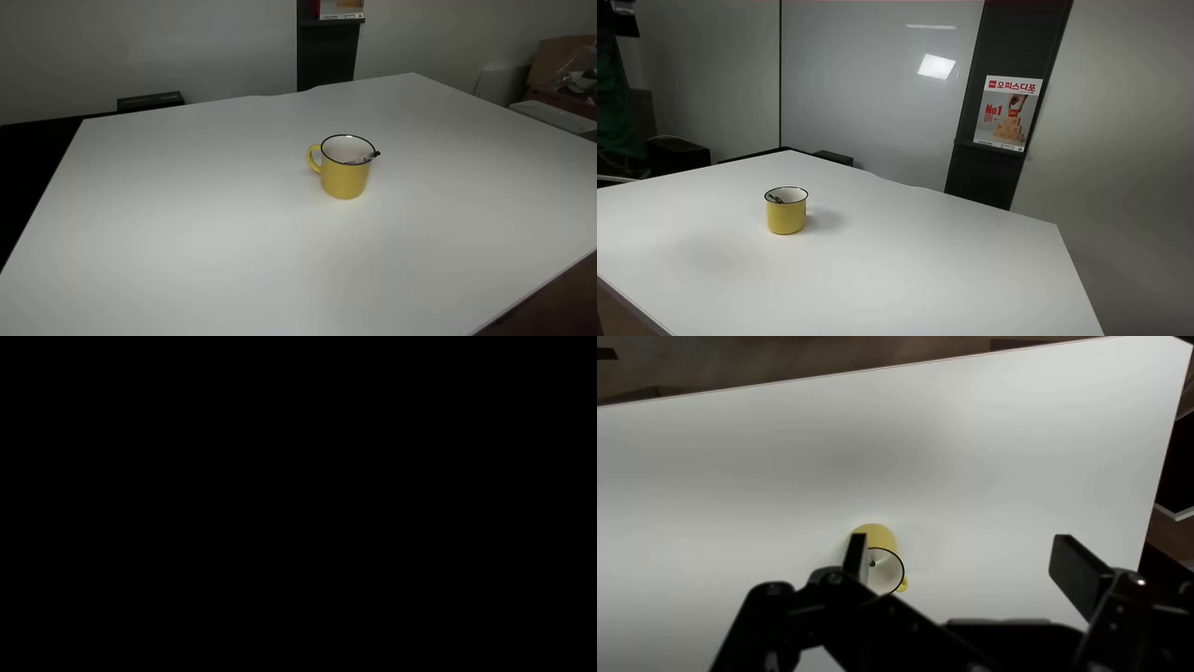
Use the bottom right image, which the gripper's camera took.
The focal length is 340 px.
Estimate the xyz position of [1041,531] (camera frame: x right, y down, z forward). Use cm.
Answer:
(27.2, 4.8, 64.5)

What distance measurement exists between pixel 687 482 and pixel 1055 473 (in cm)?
59.4

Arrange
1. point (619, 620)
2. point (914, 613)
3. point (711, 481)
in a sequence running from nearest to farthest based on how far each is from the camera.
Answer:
point (914, 613), point (711, 481), point (619, 620)

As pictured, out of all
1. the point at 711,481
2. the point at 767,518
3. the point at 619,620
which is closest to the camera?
the point at 711,481

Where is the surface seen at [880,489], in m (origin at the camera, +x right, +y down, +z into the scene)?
(-0.028, -0.026, 0.565)

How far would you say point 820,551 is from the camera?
0.603m

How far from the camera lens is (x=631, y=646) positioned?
64.4cm

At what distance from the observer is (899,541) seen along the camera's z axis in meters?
0.616

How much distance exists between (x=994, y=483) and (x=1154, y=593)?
0.489 meters

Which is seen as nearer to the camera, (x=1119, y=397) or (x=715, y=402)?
(x=715, y=402)

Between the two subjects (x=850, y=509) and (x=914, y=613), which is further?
(x=850, y=509)

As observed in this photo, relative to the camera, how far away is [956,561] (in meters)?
0.651

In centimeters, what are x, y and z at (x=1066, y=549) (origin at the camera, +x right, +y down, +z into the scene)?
(7.2, 1.8, 14.5)

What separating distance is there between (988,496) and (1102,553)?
0.294 meters

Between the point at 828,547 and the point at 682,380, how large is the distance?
1120 millimetres

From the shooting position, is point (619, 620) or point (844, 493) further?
point (619, 620)

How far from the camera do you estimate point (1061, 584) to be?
5.92 inches

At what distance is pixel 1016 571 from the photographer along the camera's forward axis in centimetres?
68.2

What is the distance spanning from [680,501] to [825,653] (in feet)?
1.387

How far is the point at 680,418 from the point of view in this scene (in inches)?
18.76

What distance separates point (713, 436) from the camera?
493mm

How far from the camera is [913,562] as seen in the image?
64.0 centimetres

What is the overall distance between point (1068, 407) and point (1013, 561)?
0.296m
